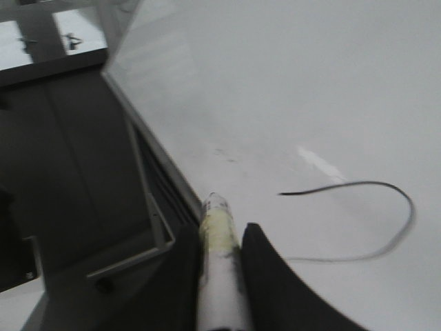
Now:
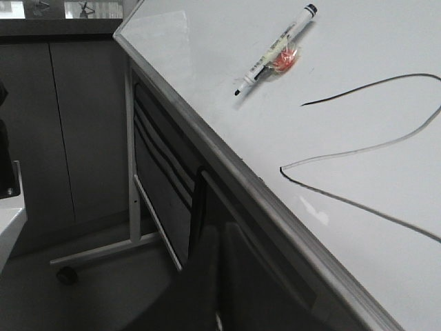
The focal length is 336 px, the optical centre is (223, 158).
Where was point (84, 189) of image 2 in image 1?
[107, 207]
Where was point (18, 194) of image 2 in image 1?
[38, 276]
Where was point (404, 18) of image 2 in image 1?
[370, 114]
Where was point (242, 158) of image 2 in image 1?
hidden
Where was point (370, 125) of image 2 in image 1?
[341, 231]
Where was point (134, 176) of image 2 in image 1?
[148, 194]
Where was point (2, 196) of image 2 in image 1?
[22, 284]
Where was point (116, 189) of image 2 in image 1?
[137, 202]
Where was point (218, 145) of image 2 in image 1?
hidden
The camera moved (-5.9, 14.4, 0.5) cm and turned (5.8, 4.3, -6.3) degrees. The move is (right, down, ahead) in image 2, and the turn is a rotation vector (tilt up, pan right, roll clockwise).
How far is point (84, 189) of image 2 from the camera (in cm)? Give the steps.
Match in image 1: (107, 207)
Lens distortion: small
Corrected for the turn = (107, 207) rotated by (-5.8, -4.3, 6.3) degrees = (69, 229)
Disparity in y = 229 - 189 = 40 px
Pixels from centre = 229 - 158 = 71 px
Depth = (focal length × move down - pixels from centre × move ahead) / disparity = (336 × 14.4 - 71 × 0.5) / 40 = (4838.4 - 35.5) / 40 = 4802.9 / 40 = 120.1 cm
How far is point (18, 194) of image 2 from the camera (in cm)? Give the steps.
Match in image 1: (38, 276)
Lens distortion: small
Corrected for the turn = (38, 276) rotated by (-5.8, -4.3, 6.3) degrees = (-20, 298)
Disparity in y = 298 - 194 = 104 px
Pixels from centre = 298 - 158 = 140 px
Depth = (focal length × move down - pixels from centre × move ahead) / disparity = (336 × 14.4 - 140 × 0.5) / 104 = (4838.4 - 70) / 104 = 4768.4 / 104 = 45.8 cm
